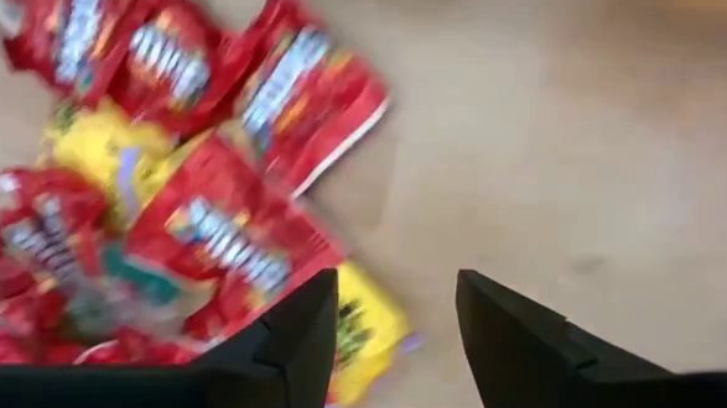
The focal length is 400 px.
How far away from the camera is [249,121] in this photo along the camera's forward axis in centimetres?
18.0

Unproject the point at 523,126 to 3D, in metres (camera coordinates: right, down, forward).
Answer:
(0.067, -0.032, 0.168)

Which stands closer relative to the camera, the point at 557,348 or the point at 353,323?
the point at 557,348

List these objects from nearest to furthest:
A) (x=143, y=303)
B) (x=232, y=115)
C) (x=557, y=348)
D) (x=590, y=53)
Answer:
(x=557, y=348)
(x=590, y=53)
(x=232, y=115)
(x=143, y=303)

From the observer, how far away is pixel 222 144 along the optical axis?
17.8cm

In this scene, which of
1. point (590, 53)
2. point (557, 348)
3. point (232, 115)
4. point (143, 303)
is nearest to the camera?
point (557, 348)

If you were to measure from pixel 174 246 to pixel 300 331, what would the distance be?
136 mm

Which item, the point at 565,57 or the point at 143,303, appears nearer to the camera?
the point at 565,57

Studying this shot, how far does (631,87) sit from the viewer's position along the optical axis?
0.520 ft

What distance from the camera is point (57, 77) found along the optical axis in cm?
18.6

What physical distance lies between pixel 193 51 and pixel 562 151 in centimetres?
16.3

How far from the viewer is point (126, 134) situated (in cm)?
19.2

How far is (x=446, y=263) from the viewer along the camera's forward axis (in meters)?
0.181

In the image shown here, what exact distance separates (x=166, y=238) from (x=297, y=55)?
0.101 metres

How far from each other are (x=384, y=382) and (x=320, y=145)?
0.387 feet

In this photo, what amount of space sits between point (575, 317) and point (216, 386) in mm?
175

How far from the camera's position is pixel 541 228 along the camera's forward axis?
17.1 centimetres

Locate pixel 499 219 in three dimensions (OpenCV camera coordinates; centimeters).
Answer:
(5.9, 0.7, 17.4)

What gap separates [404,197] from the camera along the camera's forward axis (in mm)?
182

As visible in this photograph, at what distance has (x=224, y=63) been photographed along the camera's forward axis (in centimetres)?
17.4

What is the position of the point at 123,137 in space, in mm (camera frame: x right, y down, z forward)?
(-116, -32, 193)

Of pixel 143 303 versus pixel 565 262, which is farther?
pixel 143 303

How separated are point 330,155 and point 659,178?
0.135 m
